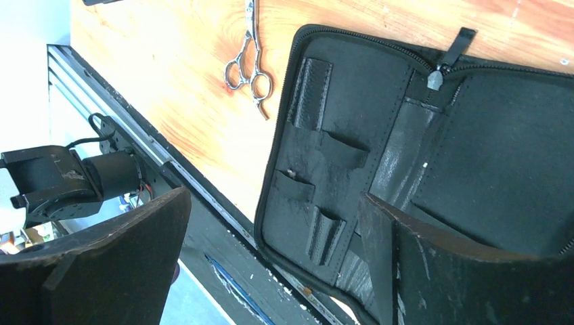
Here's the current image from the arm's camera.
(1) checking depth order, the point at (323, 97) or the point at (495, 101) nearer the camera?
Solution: point at (495, 101)
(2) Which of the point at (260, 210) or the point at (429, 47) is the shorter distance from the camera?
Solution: point at (429, 47)
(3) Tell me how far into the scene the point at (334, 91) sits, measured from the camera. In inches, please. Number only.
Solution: 8.7
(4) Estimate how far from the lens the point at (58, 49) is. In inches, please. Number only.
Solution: 20.5
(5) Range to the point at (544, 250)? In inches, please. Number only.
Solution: 6.0
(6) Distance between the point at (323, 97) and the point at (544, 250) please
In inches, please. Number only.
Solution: 6.4
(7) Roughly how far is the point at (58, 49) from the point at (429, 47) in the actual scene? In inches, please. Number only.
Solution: 24.3
